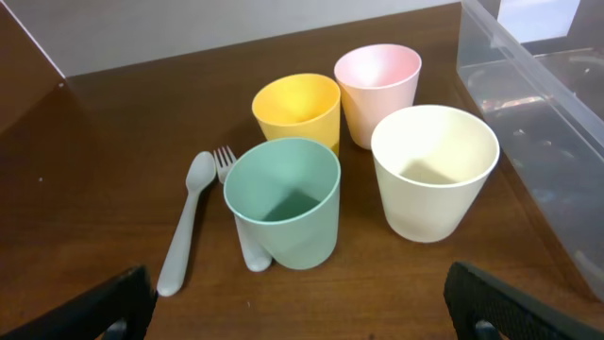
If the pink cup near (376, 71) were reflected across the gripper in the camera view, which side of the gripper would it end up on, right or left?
left
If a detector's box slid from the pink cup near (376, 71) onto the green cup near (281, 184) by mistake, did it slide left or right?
left
